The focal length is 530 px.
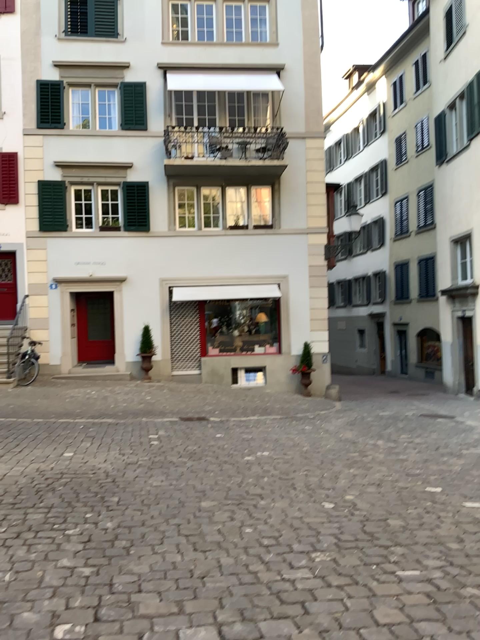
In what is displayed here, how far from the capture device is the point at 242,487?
171 inches

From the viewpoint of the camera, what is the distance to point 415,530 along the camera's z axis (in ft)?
11.3

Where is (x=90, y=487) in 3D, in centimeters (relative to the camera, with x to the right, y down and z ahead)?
(-120, 141, 430)

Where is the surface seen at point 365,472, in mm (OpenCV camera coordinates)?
(1121, 1419, 4738)

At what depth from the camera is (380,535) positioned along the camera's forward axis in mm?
3355

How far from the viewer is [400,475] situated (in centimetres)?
465

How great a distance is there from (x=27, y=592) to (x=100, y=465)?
2406 millimetres

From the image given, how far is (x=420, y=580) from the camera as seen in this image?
9.07ft

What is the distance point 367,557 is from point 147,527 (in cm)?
140

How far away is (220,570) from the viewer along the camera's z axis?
2.86 metres

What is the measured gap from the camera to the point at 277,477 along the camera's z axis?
462 cm

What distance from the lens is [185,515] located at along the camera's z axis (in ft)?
12.1

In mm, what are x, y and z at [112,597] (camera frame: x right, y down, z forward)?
(-608, 1367, 2559)

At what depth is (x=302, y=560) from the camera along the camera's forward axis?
2.98m
